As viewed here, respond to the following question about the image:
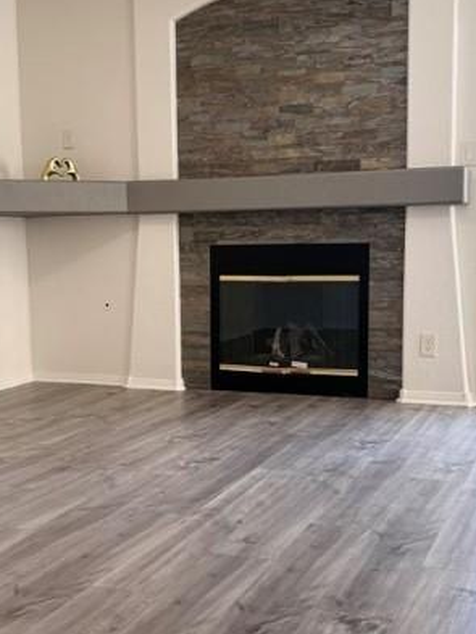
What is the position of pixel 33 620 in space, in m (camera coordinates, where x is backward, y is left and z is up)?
(-2.05, 0.49, -0.72)

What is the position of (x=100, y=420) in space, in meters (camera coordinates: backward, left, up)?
(-4.38, 0.69, -0.52)

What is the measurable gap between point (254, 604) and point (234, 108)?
347 centimetres

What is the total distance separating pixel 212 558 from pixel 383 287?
266 centimetres

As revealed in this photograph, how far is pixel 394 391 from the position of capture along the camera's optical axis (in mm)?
4819

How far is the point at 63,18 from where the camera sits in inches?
213

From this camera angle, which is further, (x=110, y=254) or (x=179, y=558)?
(x=110, y=254)

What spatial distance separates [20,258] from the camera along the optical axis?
557 centimetres

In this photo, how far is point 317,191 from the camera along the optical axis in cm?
474

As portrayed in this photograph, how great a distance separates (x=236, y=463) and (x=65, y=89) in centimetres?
300

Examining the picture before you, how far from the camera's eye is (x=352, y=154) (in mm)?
4818

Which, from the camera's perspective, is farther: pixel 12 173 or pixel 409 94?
pixel 12 173

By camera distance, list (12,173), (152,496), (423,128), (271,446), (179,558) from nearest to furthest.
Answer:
1. (179,558)
2. (152,496)
3. (271,446)
4. (423,128)
5. (12,173)

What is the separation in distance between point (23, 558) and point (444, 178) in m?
2.99

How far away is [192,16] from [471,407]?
106 inches

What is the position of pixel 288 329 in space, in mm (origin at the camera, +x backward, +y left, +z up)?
(-5112, -288, -77)

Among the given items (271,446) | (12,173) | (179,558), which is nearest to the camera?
(179,558)

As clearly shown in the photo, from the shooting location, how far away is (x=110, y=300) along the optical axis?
544cm

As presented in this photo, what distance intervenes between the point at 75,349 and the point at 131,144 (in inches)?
52.4

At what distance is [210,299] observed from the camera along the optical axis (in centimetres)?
519

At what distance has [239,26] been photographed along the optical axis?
500 cm

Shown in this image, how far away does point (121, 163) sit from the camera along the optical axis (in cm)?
536

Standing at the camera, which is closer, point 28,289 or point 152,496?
point 152,496
